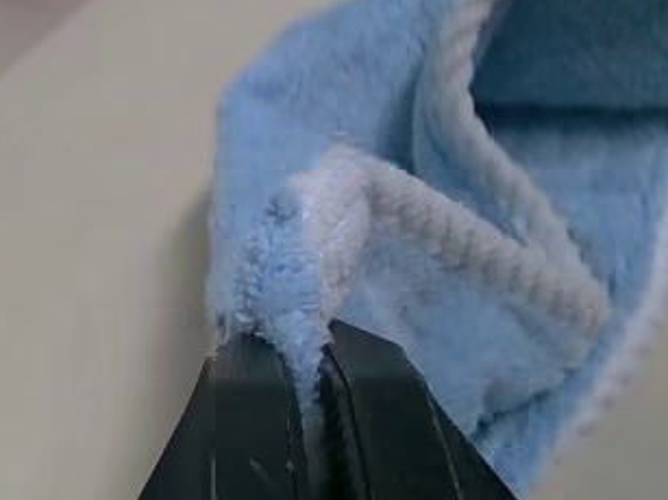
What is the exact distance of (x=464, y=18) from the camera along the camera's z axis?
0.15 metres

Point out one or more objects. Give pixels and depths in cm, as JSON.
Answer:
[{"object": "hem", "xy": [334, 222], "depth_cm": 10.1}]

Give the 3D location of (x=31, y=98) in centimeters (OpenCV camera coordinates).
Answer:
(-12.9, -6.5, 35.6)

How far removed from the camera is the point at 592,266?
160 millimetres

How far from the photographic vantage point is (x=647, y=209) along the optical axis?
0.17 meters

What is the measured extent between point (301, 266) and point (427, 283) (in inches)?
1.39

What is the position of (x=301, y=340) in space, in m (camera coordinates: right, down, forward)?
(-0.003, 0.009, 0.086)

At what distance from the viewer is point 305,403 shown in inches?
3.21

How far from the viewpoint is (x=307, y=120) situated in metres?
0.17

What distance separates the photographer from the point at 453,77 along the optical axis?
154 millimetres

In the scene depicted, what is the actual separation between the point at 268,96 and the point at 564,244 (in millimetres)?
65

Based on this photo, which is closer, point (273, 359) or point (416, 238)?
point (273, 359)

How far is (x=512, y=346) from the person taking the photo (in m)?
0.14

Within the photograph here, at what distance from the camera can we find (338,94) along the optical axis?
17.4 centimetres
